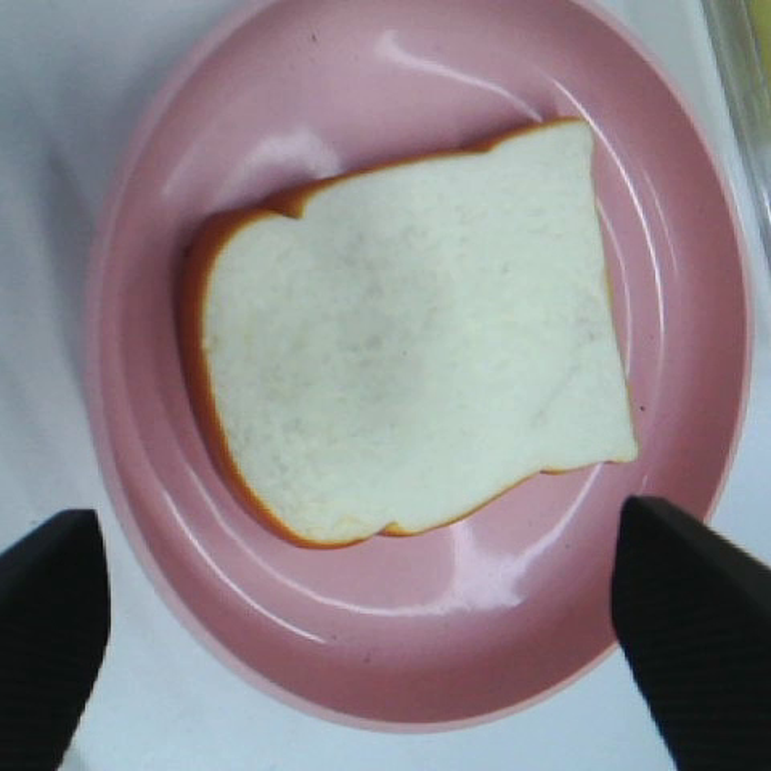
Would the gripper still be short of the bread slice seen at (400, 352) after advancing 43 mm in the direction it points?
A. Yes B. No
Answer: A
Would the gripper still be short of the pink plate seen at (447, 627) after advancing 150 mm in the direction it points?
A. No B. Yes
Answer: A
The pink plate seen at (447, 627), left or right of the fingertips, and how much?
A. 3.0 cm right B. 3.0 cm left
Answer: A
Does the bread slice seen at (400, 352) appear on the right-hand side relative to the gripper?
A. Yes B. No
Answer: A
